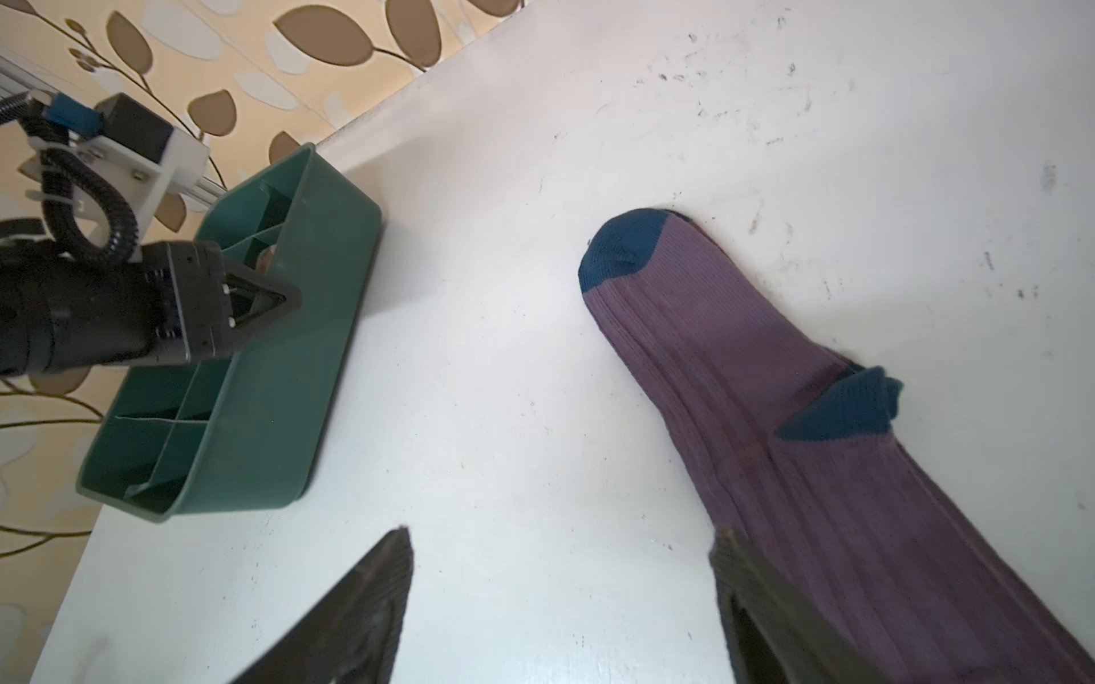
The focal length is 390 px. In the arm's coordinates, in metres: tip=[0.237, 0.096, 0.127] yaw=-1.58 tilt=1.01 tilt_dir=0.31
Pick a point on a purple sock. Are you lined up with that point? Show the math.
Purple sock: pixel (770, 385)
Going straight down, the gripper lands at: (664, 544)
Offset right in the picture ≈ 0.062 m
Offset up in the picture ≈ 0.064 m
Picture right, in the arm's axes = (cos(yaw), sin(yaw)) = (cos(-1.58), sin(-1.58)) = (-0.009, -1.000)
Picture up, in the arm's axes = (-sin(yaw), cos(yaw)) = (1.000, -0.009)
Move = offset right × picture right + offset up × picture up = 0.062 × (-0.009, -1.000) + 0.064 × (1.000, -0.009) = (0.063, -0.063) m
Target = tip + move = (0.237, 0.096) + (0.063, -0.063) = (0.300, 0.033) m
Distance to move = √(0.063² + (-0.063)²) = 0.089 m
Lined up (within 0.02 m)? 0.089 ≥ 0.02, so no
